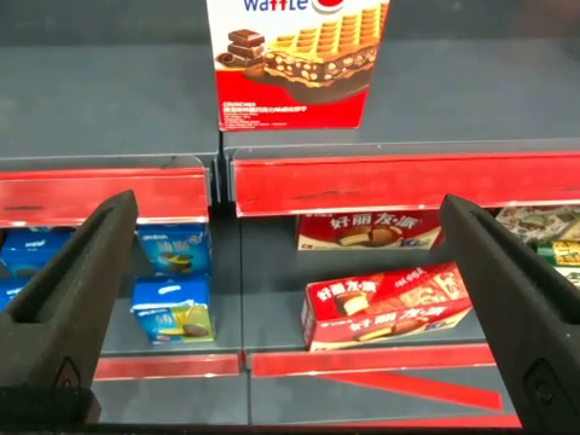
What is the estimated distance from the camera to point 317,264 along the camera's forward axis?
0.695 meters

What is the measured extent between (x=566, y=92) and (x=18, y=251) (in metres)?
0.636

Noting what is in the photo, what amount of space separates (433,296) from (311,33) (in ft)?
1.431

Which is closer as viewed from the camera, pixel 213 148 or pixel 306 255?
pixel 213 148

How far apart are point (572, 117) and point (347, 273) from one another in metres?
0.429

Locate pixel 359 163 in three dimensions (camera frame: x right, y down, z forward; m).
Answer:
(0.049, -0.038, 0.283)

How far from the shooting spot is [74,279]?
83 mm

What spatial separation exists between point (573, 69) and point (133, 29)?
38.7 centimetres

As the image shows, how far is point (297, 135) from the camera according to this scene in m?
0.281

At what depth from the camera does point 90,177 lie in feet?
0.852

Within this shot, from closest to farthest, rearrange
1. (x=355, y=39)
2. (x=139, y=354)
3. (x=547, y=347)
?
1. (x=547, y=347)
2. (x=355, y=39)
3. (x=139, y=354)

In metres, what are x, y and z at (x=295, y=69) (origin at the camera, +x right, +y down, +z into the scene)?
(0.003, -0.091, 0.243)

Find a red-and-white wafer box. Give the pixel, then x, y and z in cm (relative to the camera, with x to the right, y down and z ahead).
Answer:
[294,61], at (0.2, -9.5, 23.8)

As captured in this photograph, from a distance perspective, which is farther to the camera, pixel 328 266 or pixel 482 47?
pixel 328 266

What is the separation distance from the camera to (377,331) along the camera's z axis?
590 millimetres

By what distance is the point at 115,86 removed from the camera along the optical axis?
30.6 cm

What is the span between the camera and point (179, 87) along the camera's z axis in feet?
1.012

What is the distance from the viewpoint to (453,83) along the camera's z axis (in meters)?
0.329
